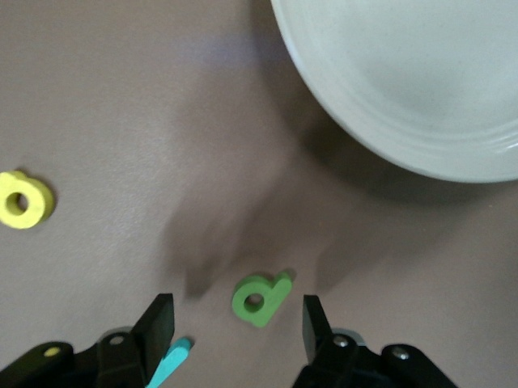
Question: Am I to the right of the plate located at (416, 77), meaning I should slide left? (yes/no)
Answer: no

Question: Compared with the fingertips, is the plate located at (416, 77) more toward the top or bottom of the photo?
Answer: top

